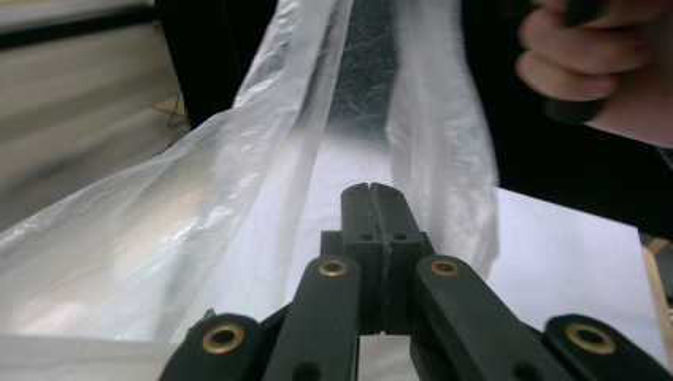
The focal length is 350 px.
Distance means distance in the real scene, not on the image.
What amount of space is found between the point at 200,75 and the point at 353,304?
160.4 cm

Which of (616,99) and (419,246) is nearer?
(419,246)

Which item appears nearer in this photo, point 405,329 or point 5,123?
point 405,329

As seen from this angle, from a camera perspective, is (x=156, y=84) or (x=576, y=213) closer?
(x=576, y=213)

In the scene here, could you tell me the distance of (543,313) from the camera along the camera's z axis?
1.114ft

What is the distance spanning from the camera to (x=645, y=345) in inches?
12.62

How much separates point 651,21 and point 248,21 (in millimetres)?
1456

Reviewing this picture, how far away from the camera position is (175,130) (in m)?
2.058

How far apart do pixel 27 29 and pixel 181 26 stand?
481 mm

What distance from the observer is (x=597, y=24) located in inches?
5.15

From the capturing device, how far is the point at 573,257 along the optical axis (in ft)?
1.314

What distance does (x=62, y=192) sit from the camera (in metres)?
1.543

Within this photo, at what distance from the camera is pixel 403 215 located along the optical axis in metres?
0.093

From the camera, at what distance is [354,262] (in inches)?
2.89

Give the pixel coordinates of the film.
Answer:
(157, 238)

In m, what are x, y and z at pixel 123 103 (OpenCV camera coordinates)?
(-0.977, -0.397, 1.564)

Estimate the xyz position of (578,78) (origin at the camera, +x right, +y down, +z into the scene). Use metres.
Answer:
(0.105, -0.049, 0.148)

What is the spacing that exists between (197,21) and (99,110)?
23.37 inches
